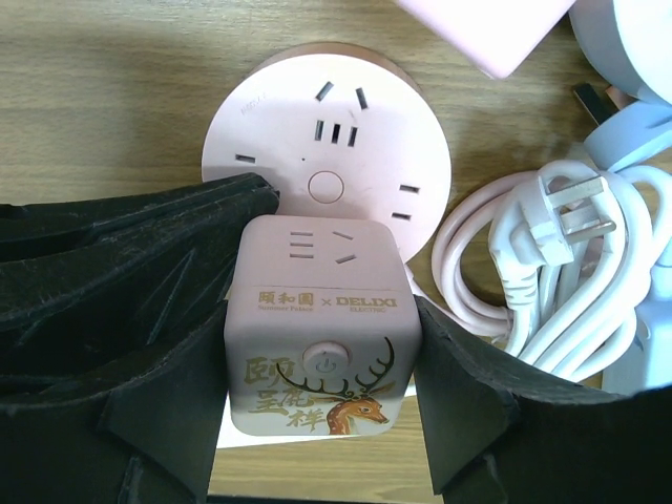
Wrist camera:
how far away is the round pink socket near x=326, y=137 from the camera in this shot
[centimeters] Somewhere near 15.5 centimeters.
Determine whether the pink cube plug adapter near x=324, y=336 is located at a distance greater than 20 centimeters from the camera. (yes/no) No
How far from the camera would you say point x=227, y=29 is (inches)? Somewhere near 6.4 inches.
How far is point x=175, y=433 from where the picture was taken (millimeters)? Estimated at 93 millimeters.
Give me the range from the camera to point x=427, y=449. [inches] Point x=427, y=449 sits about 4.8 inches away.
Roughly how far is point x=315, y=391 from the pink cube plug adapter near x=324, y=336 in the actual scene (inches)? About 0.9 inches apart.
